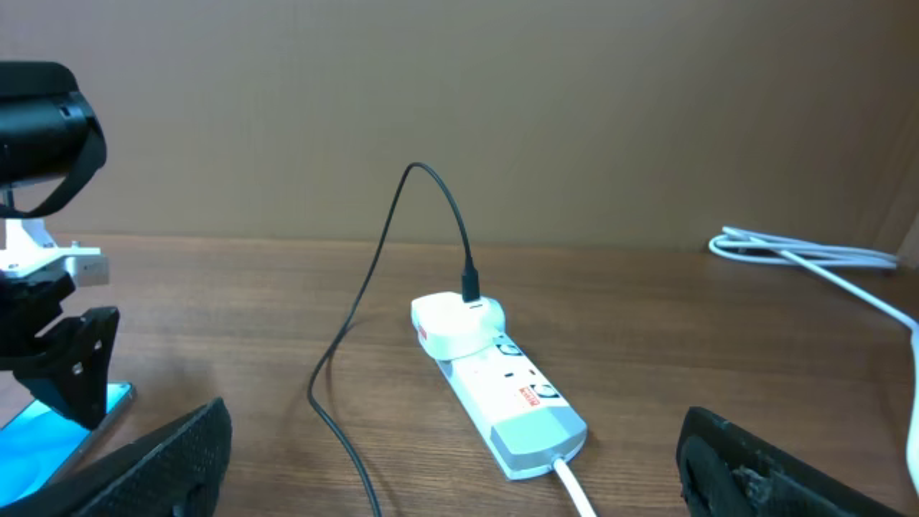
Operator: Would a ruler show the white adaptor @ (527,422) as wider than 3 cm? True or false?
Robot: true
